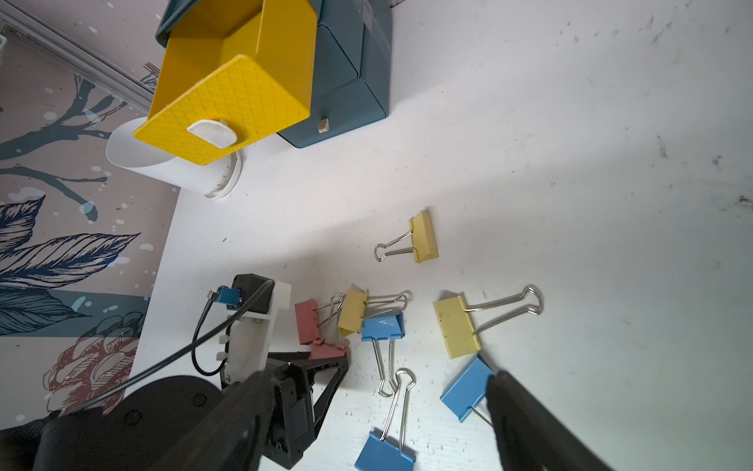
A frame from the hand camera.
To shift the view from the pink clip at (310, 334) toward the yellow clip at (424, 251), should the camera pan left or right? right
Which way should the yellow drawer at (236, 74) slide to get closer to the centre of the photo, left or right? right
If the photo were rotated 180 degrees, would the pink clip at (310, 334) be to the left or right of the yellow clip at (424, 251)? right
